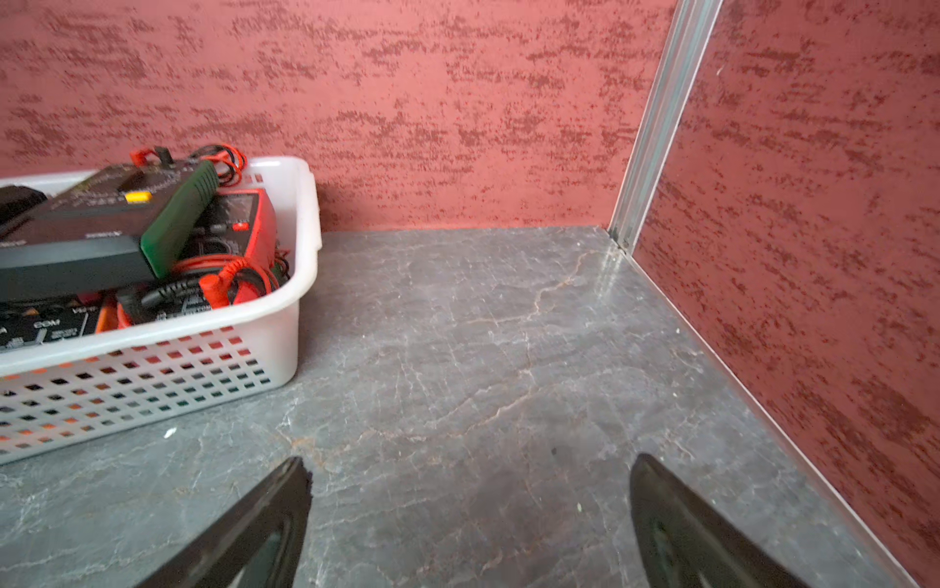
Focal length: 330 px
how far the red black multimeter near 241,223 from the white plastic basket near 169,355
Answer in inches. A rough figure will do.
5 inches
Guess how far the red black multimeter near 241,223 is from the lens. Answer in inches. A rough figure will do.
Roughly 11 inches.
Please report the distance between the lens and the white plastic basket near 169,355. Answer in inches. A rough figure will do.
Its depth is about 8 inches.
